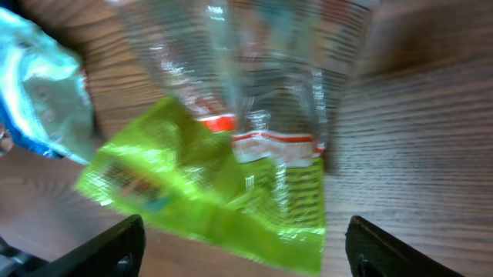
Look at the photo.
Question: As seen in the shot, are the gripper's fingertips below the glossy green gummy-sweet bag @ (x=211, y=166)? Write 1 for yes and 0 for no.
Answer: 1

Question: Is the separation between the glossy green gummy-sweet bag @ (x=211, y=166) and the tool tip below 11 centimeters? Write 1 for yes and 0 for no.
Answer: 1

